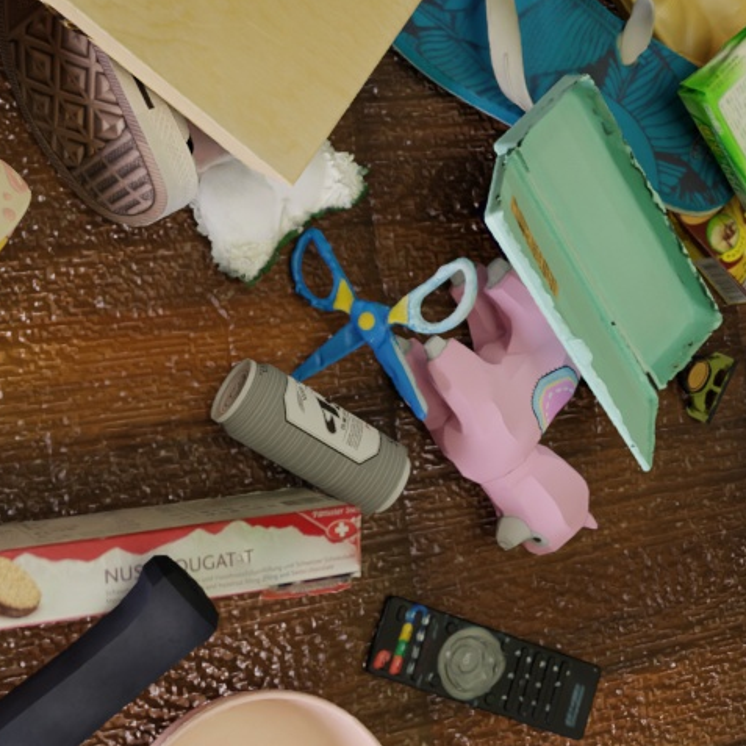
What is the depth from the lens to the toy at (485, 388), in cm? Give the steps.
Opposite edges: (468, 317), (597, 526)
True span across the view ≈ 14.0 cm
Span in the image = √((597 − 468)² + (526 − 317)²) = 246 px
Focal length ≈ 1440 px
Distance from the camera = focal length × true span ÷ span in the image = 1440 × 14.0 ÷ 246 = 82.0 cm
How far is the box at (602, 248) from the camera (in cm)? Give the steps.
Opposite edges: (567, 76), (649, 469)
True span across the view ≈ 22.1 cm
Span in the image = √((649 − 567)² + (469 − 76)²) = 401 px
Distance from the camera = focal length × true span ÷ span in the image = 1440 × 22.1 ÷ 401 = 79.4 cm
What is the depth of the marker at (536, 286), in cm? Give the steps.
Opposite edges: (487, 207), (594, 380)
True span across the view ≈ 12.0 cm
Span in the image = √((594 − 487)² + (380 − 207)²) = 203 px
Distance from the camera = focal length × true span ÷ span in the image = 1440 × 12.0 ÷ 203 = 85.1 cm
